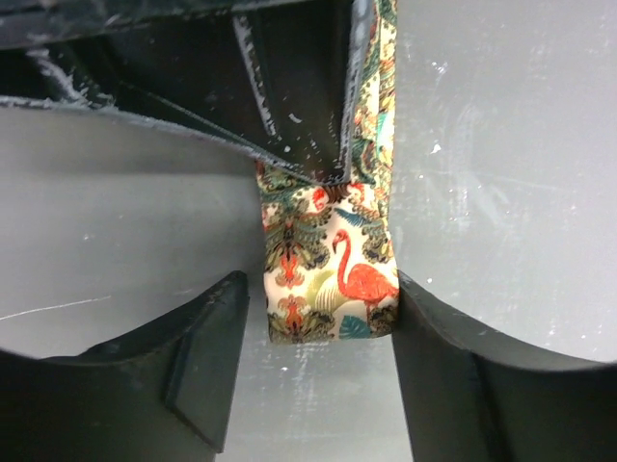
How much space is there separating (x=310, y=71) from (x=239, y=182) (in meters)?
0.062

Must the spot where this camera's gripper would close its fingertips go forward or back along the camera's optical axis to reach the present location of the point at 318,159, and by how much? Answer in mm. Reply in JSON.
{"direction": "back", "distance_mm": 29}

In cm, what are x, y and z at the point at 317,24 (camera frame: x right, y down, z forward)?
(0.1, -4.4, 8.0)

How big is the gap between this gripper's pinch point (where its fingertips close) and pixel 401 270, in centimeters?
3.7

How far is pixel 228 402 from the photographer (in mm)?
119

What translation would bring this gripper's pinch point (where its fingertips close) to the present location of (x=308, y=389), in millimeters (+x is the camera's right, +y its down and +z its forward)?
(-3, 51, 17)

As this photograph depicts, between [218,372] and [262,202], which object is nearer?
[218,372]

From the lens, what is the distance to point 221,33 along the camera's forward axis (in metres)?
0.080

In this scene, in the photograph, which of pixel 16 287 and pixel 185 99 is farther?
pixel 16 287

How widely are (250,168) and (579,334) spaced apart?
166mm

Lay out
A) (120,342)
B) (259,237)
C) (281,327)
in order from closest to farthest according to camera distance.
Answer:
(120,342), (281,327), (259,237)

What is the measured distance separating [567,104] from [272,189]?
12.2cm

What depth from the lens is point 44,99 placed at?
7.7 cm

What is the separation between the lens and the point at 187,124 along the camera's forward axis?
96mm

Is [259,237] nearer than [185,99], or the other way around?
[185,99]

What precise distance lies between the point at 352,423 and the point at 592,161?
15.4cm

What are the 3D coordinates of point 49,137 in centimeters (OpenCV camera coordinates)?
(-9.5, -3.4, 13.4)

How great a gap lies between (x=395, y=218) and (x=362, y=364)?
0.066 metres

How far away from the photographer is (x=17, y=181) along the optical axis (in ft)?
0.447

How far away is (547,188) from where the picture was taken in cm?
15.5

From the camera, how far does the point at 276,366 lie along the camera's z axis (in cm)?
16.2

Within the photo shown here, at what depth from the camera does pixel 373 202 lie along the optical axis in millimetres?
133

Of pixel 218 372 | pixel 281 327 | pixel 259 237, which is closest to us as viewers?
pixel 218 372

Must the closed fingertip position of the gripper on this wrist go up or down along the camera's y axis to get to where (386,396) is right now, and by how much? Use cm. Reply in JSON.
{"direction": "down", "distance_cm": 5.6}

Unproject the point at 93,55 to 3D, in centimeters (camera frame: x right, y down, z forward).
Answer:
(-4.5, -3.6, 7.5)

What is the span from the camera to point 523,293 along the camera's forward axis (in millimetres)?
165

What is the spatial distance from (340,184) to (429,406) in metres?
0.074
